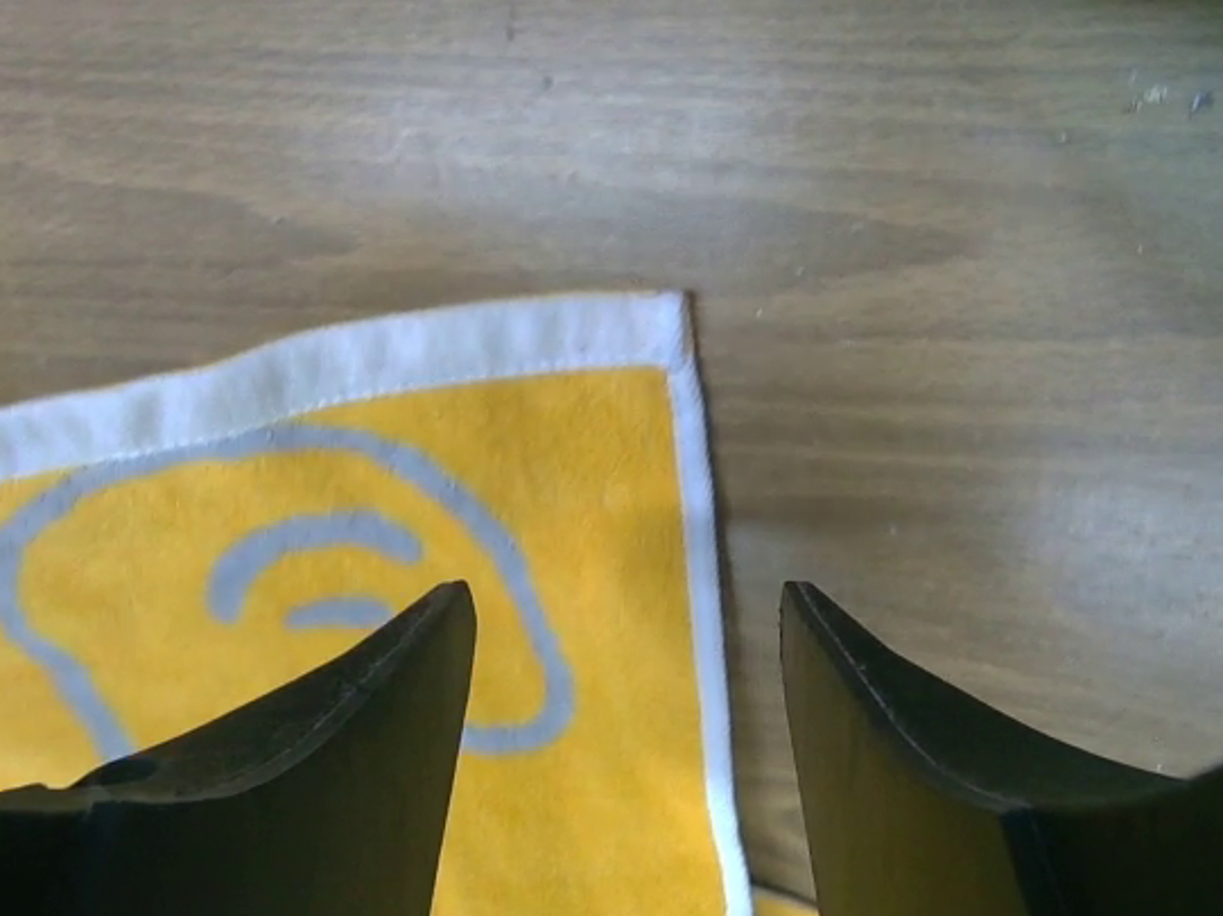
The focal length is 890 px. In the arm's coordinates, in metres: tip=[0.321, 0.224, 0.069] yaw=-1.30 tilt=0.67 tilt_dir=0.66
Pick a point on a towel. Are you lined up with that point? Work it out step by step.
Towel: pixel (163, 546)
Where the gripper would land if lowered vertically: (695, 522)
Offset right in the image: about -0.139 m
Offset up in the image: about -0.015 m
Image right, in the arm's axes = (cos(yaw), sin(yaw)) = (cos(-1.30), sin(-1.30)) = (0.267, -0.964)
Image up, in the arm's axes = (-sin(yaw), cos(yaw)) = (0.964, 0.267)
Move = offset right * image right + offset up * image up = -0.139 * (0.267, -0.964) + (-0.015) * (0.964, 0.267) = (-0.052, 0.130) m
Goal = tip + move = (0.321, 0.224) + (-0.052, 0.130) = (0.269, 0.354) m
Length of the move = sqrt((-0.052)^2 + 0.130^2) = 0.140 m
Lined up (within 0.02 m)? 0.140 >= 0.02, so no
